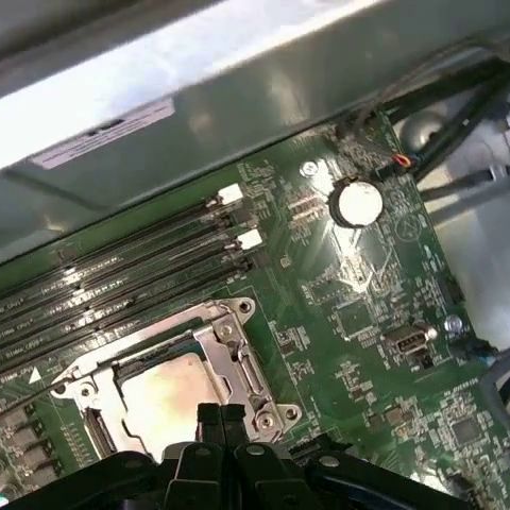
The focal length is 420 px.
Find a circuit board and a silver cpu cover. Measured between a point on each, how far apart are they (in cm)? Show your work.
Circuit board: at (342, 296), depth ≈ 19.7 cm
Silver cpu cover: at (139, 387), depth ≈ 18.9 cm
Offset across the image ≈ 10.2 cm
Depth offset = 19.7 − 18.9 = 0.8 cm
Straight-line distance = √(offset across the image² + depth offset²) = √(10.2² + 0.8²) = 10.2 cm
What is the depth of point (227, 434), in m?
0.130
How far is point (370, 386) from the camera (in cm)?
20.0
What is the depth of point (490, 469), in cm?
20.3
